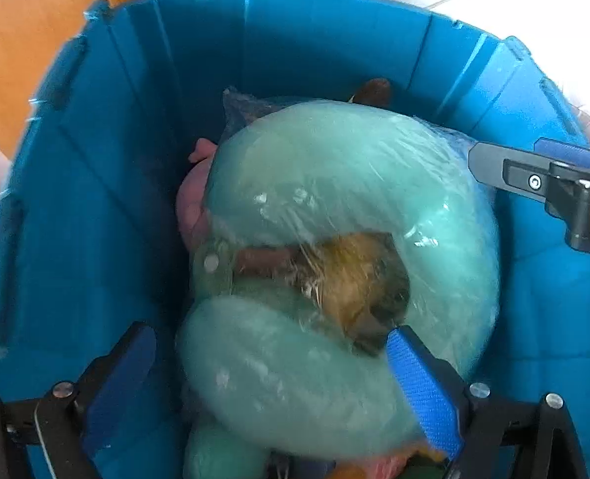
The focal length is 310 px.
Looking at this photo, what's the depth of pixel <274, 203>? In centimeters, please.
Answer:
About 18.9 cm from the camera.
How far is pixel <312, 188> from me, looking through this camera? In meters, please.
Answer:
Its depth is about 0.186 m.
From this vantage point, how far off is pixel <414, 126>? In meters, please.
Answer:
Approximately 0.198 m.
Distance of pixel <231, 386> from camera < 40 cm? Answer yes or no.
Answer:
Yes
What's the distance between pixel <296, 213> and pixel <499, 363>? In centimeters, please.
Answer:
That's roughly 26.6 cm.
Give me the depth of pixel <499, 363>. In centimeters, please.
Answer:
Its depth is about 24.7 cm.
